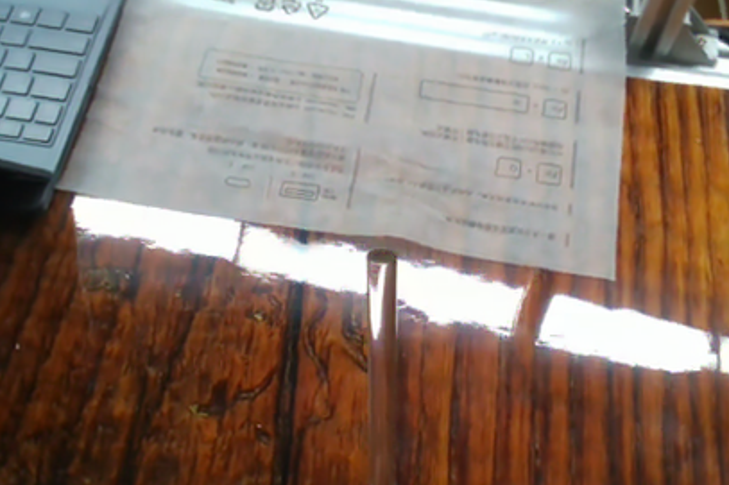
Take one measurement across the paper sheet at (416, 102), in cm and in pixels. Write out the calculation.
True span ≈ 34.4 cm
Opposite edges: (110, 59), (621, 132)
Apparent span = √((621 - 110)² + (132 - 59)²) = 516 px
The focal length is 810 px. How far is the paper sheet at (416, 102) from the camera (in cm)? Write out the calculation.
Distance from the camera = focal length · true span / apparent span = 810 · 34.4 / 516 = 54.0 cm
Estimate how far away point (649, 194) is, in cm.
51.3
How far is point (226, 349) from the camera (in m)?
0.456
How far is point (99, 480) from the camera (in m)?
0.421
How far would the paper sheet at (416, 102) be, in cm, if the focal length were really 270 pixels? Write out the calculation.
Distance from the camera = focal length · true span / apparent span = 270 · 34.4 / 516 = 18.0 cm
